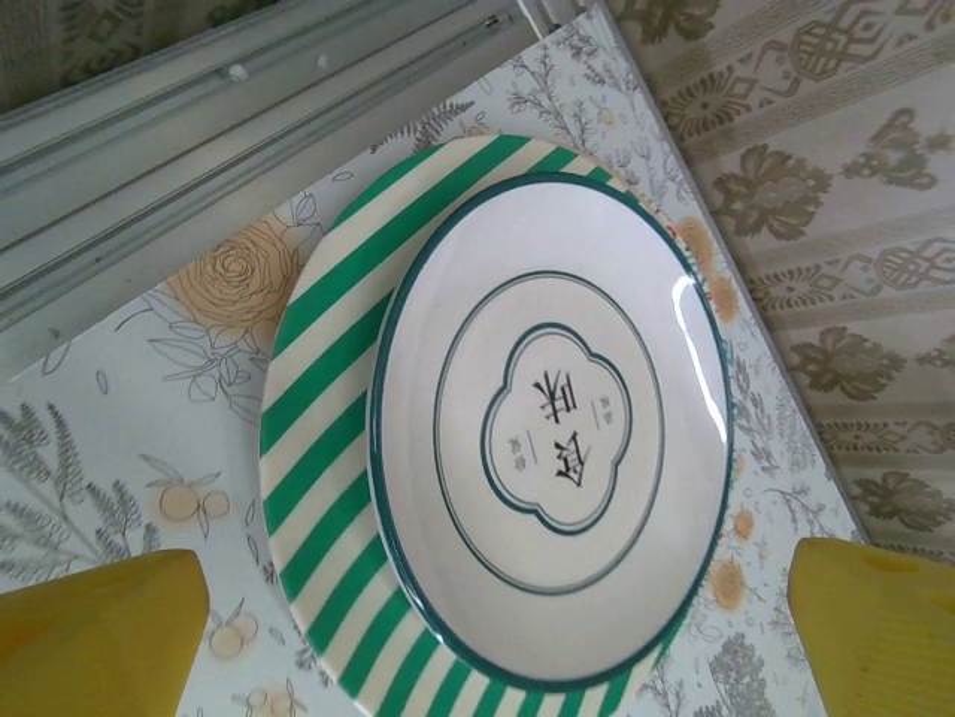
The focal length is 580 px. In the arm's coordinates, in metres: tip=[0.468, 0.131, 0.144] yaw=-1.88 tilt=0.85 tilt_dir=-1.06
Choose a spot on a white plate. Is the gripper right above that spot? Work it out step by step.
White plate: pixel (548, 410)
Spot straight below the gripper: (283, 512)
Error right in the image ≈ 0.108 m
Error up in the image ≈ 0.033 m
Image right, in the arm's axes = (cos(yaw), sin(yaw)) = (cos(-1.88), sin(-1.88)) = (-0.304, -0.953)
Image up, in the arm's axes = (-sin(yaw), cos(yaw)) = (0.953, -0.304)
Move = error right · image right + error up · image up = 0.108 · (-0.304, -0.953) + 0.033 · (0.953, -0.304) = (-0.001, -0.113) m
Target = tip + move = (0.468, 0.131) + (-0.001, -0.113) = (0.467, 0.018) m
Length of the move = √((-0.001)² + (-0.113)²) = 0.113 m
Lined up (within 0.02 m)? 0.113 ≥ 0.02, so no
